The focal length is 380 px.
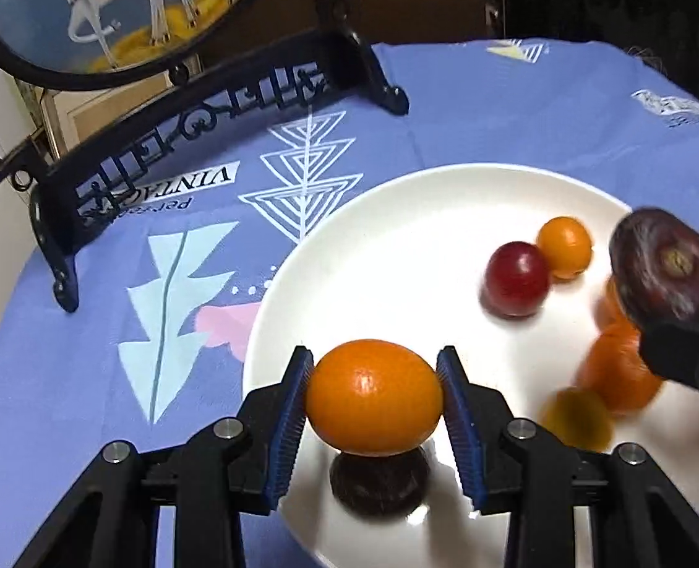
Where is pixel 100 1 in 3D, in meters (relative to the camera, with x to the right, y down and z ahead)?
(-0.210, -0.223, 0.193)

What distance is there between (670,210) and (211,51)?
113.8cm

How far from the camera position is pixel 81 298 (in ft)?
0.92

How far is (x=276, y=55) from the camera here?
32.2 cm

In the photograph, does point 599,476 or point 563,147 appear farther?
point 563,147

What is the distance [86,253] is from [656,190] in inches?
20.69

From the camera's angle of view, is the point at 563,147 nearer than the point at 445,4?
Yes

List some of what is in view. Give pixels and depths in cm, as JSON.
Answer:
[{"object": "orange", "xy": [373, 396], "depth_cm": 9.5}]

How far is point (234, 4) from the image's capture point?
0.855 ft

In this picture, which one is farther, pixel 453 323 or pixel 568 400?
pixel 453 323

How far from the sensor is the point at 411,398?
0.10 m

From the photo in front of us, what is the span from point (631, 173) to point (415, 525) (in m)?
0.31

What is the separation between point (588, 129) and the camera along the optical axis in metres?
0.29

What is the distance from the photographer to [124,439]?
0.641ft

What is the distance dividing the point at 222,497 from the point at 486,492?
50 mm

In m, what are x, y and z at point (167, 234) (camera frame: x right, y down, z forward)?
(-0.157, -0.040, 0.298)

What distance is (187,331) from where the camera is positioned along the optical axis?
0.23 m

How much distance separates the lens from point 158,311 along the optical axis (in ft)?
0.82
